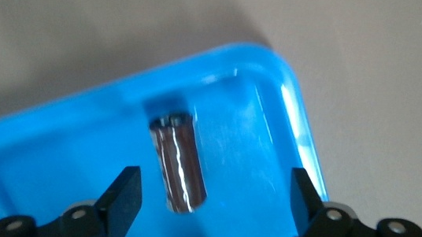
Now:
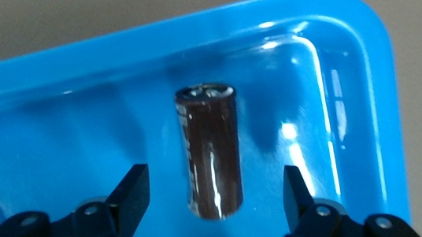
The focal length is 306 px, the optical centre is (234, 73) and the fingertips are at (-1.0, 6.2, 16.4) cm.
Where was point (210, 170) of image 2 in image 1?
[178, 177]
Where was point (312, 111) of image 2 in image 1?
[254, 124]
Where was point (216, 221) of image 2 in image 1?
[187, 214]
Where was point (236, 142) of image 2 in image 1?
[197, 154]
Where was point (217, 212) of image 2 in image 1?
[187, 207]
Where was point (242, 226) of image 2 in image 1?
[211, 216]
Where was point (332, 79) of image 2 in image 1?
[266, 101]
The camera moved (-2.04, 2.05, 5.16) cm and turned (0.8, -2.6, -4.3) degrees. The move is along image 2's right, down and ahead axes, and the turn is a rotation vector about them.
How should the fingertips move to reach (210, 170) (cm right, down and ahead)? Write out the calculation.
Match in image 1: (178, 177)
Lens distortion: small
Corrected for the turn = (178, 177) rotated by (-0.8, 2.6, 4.3) degrees = (184, 177)
Parallax in x = 184 - 210 = -26 px
Pixels from centre = 184 - 234 = -50 px
Depth = (focal length * move right - pixels from centre * move ahead) / parallax = (306 * (-2.04) - (-50) * 5.16) / (-26) = (-624.24 - (-258)) / (-26) = -366.24 / (-26) = 14.1 cm
Right of the camera = (x - centre x) * depth / focal length = (210 - 234) * 14.1 / 306 = -1.1 cm
Down from the camera = (y - centre y) * depth / focal length = (170 - 73) * 14.1 / 306 = 4.5 cm
From the fingertips = (right, down, depth) - fingertips = (-1.1, 4.5, 14.1) - (-1.0, 6.2, 16.4) = (-0.1, -1.7, -2.3) cm
Between the fingers? no
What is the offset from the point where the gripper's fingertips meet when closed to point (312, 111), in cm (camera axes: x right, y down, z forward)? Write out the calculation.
Match in image 1: (254, 124)
Lens distortion: small
Corrected for the turn = (254, 124) rotated by (-0.8, 2.6, 4.3) degrees = (264, 130)
Parallax in x = 264 - 312 = -48 px
Pixels from centre = 264 - 234 = 30 px
Depth = (focal length * move right - pixels from centre * move ahead) / parallax = (306 * (-2.04) - 30 * 5.16) / (-48) = (-624.24 - 154.8) / (-48) = -779.04 / (-48) = 16.2 cm
Right of the camera = (x - centre x) * depth / focal length = (312 - 234) * 16.2 / 306 = 4.1 cm
Down from the camera = (y - centre y) * depth / focal length = (111 - 73) * 16.2 / 306 = 2.0 cm
From the fingertips = (right, down, depth) - fingertips = (4.1, 2.0, 16.2) - (-1.0, 6.2, 16.4) = (5.1, -4.2, -0.2) cm
Between the fingers? no
